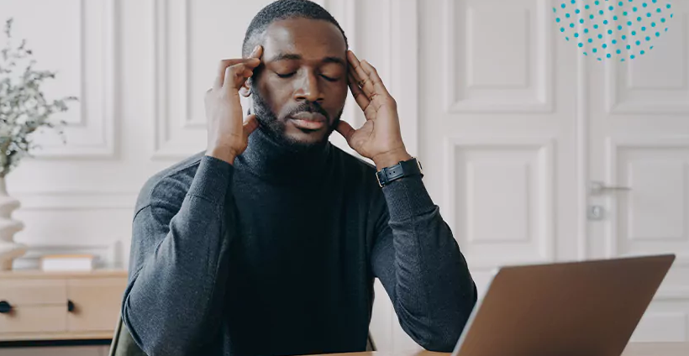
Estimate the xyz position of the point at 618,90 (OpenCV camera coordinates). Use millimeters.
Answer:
(1121, -359, 3041)

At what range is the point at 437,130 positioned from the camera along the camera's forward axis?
2937mm

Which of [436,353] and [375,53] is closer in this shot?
[436,353]

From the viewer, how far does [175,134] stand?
9.04ft

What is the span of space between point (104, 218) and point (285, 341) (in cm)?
152

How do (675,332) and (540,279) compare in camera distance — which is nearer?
(540,279)

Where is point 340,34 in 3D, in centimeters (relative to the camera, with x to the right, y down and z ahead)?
(-1, -28, 144)

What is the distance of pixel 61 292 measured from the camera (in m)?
2.33

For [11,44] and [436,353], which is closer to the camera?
[436,353]

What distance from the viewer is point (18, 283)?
2.32 m

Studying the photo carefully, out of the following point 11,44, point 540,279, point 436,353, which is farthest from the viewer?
point 11,44

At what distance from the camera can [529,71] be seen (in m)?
2.99

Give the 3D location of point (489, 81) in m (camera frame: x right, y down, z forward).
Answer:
(0.58, -0.38, 2.96)

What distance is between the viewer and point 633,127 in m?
3.04

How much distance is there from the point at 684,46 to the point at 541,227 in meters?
0.97

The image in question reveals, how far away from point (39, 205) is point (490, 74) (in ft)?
5.87

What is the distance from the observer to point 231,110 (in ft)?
4.45

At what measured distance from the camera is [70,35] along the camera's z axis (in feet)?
8.87

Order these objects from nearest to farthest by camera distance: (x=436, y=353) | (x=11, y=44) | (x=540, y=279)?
(x=540, y=279), (x=436, y=353), (x=11, y=44)

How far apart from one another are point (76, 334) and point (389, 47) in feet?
5.00

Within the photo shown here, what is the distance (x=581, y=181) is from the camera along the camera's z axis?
9.82 ft

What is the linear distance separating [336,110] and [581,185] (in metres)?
1.87

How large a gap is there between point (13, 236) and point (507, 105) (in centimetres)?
191
